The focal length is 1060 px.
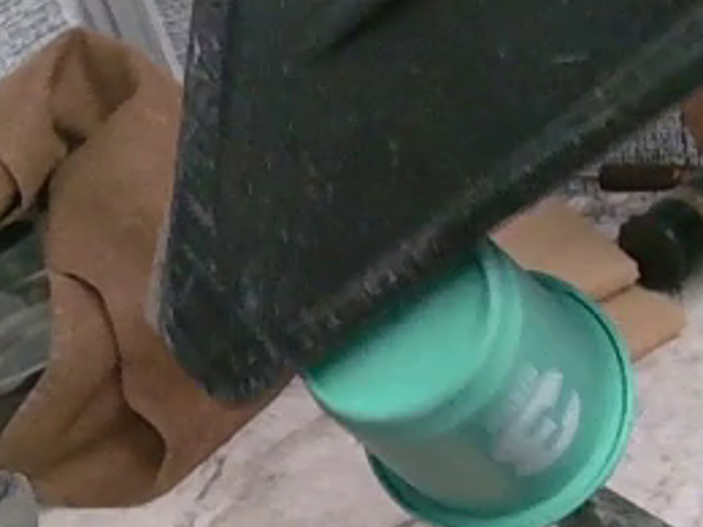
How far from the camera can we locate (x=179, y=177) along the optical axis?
0.350ft

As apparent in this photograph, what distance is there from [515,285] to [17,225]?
51.3 centimetres

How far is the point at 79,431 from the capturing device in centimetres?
51.8

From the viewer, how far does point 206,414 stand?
53.9cm

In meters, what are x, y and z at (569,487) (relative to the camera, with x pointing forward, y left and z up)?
(0.124, -0.026, -0.027)

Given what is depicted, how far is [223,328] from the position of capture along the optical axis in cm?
10.7

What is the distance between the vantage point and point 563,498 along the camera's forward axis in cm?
12.5

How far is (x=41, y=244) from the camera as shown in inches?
22.84

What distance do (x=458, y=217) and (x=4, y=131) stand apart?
0.494 metres

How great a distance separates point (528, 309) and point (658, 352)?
420 mm

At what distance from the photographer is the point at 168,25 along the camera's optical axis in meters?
0.855

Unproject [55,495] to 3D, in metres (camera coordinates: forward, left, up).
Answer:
(0.536, 0.154, -0.121)

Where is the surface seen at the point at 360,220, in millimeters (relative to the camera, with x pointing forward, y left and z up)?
(105, -1, 4)

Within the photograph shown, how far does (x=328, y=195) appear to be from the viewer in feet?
0.344

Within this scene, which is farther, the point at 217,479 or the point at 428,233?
the point at 217,479

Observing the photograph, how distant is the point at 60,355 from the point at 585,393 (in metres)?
0.402

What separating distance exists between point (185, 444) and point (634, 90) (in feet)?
1.504

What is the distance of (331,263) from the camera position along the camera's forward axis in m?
0.105

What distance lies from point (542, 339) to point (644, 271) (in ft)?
1.486
